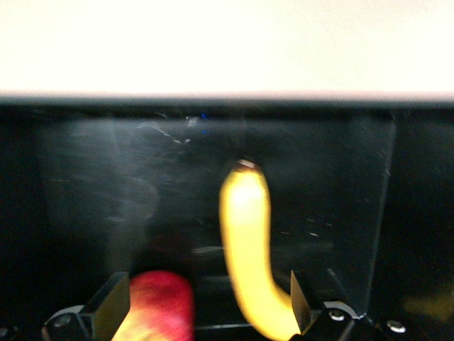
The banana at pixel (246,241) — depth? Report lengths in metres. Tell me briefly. The depth is 0.23 m.
